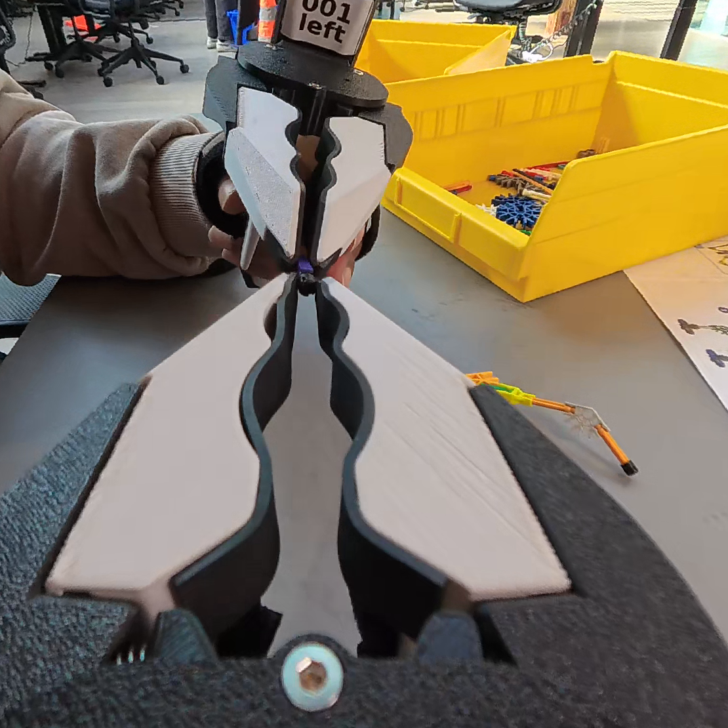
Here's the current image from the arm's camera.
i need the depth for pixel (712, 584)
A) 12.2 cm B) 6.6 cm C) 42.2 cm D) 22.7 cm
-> D
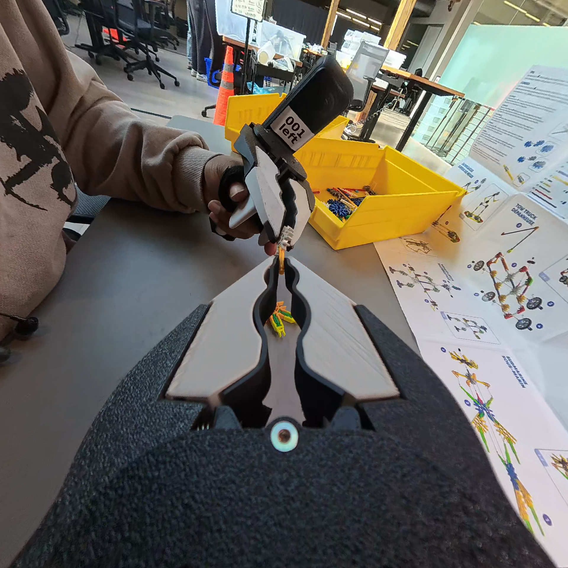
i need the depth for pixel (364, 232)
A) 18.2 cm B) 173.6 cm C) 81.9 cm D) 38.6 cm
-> D
